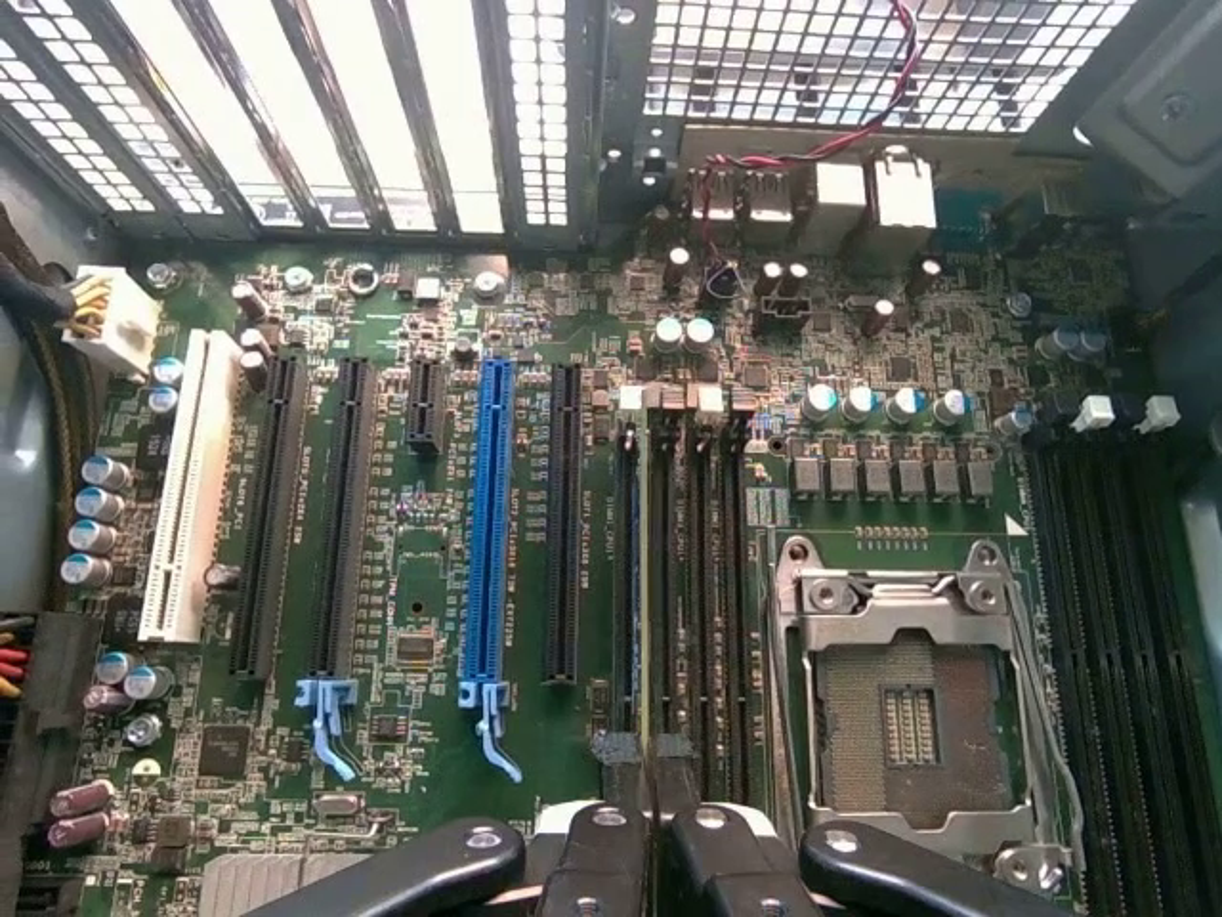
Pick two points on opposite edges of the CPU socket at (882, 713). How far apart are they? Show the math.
True span ≈ 7.6 cm
Endpoints: (779, 711), (1050, 717)
Span in pixels = √((1050 − 779)² + (717 − 711)²) = 271 px
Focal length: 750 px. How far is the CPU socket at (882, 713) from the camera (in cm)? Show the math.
Depth = focal length × true span ÷ span in pixels = 750 × 7.6 ÷ 271 = 21.0 cm
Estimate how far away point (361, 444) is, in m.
0.218
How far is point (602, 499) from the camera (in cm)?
22.0
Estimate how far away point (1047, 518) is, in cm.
22.4
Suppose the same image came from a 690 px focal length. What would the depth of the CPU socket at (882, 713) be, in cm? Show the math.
Depth = focal length × true span ÷ span in pixels = 690 × 7.6 ÷ 271 = 19.4 cm
